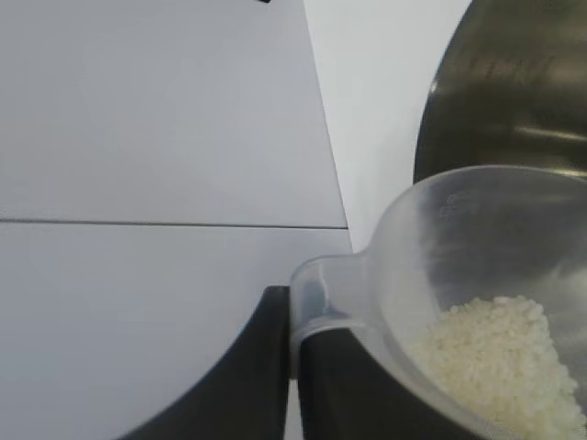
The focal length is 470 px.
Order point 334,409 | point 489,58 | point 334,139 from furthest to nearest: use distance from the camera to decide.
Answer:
point 334,139, point 489,58, point 334,409

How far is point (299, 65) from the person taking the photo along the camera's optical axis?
1.928ft

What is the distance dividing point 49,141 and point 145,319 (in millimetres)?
177

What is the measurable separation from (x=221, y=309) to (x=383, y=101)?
237 millimetres

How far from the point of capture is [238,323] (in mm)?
390

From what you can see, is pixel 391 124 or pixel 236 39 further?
pixel 236 39

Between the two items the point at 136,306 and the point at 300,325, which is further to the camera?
the point at 136,306

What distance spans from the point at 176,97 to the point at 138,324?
0.782 ft

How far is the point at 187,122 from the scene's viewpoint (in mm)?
476

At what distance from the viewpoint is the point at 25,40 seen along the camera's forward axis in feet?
1.461

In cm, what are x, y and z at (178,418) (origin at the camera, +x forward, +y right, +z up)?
(6.6, -1.7, -2.9)

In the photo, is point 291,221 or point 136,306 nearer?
point 136,306

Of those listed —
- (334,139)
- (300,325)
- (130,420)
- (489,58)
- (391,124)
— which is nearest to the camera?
(300,325)

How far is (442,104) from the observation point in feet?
0.729

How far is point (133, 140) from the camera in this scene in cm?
44.0

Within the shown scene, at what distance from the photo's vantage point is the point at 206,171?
457 millimetres

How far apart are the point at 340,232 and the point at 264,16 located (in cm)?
30.8

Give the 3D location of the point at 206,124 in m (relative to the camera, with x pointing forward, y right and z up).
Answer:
(0.486, -0.095, 0.086)

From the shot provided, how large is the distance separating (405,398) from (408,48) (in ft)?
1.246

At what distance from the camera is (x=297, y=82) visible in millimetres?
573

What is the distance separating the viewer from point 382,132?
1.437ft

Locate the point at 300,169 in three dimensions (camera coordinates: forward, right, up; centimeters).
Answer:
(50.7, 0.1, 4.2)

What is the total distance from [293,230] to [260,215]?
3.6 centimetres
